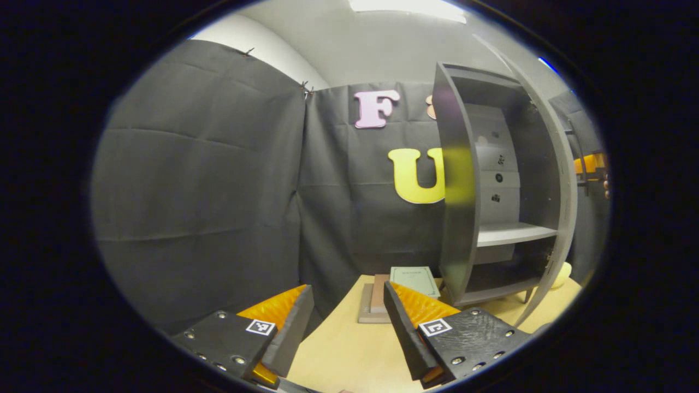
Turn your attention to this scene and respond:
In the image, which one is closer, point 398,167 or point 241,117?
point 241,117

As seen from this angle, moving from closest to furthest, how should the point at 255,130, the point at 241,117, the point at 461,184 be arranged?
the point at 461,184 < the point at 241,117 < the point at 255,130

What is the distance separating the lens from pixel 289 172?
95.0 centimetres

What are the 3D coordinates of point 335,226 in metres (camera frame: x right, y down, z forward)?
(-0.072, 0.179, 0.978)

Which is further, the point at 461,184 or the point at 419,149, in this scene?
the point at 419,149

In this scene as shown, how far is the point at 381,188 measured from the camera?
0.919 metres

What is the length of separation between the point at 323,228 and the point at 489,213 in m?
0.866

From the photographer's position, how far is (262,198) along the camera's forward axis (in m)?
0.767

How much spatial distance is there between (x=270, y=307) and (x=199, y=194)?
631 mm

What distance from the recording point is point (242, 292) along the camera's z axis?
0.573 metres

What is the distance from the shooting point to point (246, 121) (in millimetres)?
659

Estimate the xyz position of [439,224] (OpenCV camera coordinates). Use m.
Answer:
(0.461, 0.146, 0.785)

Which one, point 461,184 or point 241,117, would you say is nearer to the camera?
point 461,184

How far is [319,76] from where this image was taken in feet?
6.442

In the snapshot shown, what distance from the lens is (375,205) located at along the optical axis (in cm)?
92.2

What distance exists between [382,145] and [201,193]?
0.924 metres

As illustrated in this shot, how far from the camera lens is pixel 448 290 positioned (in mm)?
454

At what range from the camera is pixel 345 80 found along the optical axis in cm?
220.8

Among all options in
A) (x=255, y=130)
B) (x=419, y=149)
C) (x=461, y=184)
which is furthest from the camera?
(x=419, y=149)

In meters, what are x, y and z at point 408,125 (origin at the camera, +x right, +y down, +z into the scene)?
(0.354, -0.491, 0.905)

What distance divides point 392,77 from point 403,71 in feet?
0.760

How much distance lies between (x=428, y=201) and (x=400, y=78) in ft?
8.057

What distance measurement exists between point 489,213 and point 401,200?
1.507 ft
